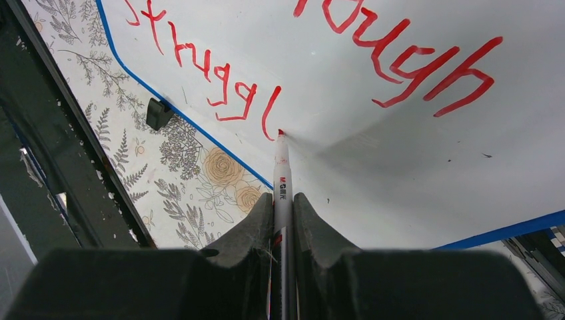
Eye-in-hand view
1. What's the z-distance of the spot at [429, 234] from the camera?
17.0 cm or so.
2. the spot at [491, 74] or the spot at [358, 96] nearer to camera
The spot at [491, 74], it seems.
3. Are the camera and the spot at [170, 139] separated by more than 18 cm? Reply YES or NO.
YES
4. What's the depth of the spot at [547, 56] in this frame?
Its depth is about 8.7 cm.
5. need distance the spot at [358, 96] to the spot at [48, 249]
Straight line: 37.0 cm.
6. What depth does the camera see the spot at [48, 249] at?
Depth: 31.5 cm.
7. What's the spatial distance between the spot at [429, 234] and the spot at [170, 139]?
The distance is about 24.2 cm.
